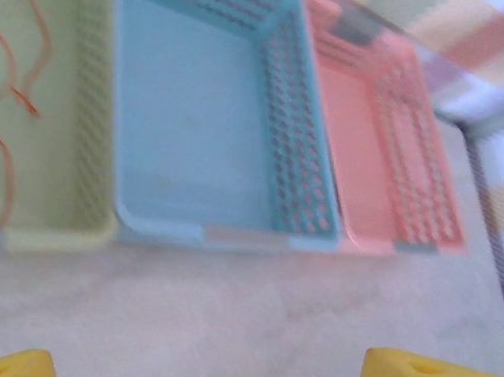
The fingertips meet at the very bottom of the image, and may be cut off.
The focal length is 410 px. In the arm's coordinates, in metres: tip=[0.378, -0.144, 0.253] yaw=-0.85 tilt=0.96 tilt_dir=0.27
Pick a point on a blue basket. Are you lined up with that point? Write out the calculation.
Blue basket: at (225, 169)
Going straight down, the gripper lands at: (28, 375)
Offset right in the image ~ 0.159 m
Offset up in the image ~ 0.197 m
Image right, in the arm's axes = (cos(yaw), sin(yaw)) = (cos(-0.85), sin(-0.85)) = (0.660, -0.751)
Image up, in the arm's axes = (-sin(yaw), cos(yaw)) = (0.751, 0.660)
Move = offset right * image right + offset up * image up = 0.159 * (0.660, -0.751) + 0.197 * (0.751, 0.660) = (0.253, 0.011) m
Target = tip + move = (0.378, -0.144) + (0.253, 0.011) = (0.631, -0.133) m
Distance to move = sqrt(0.253**2 + 0.011**2) = 0.253 m
Lined up (within 0.02 m)? 0.253 >= 0.02, so no
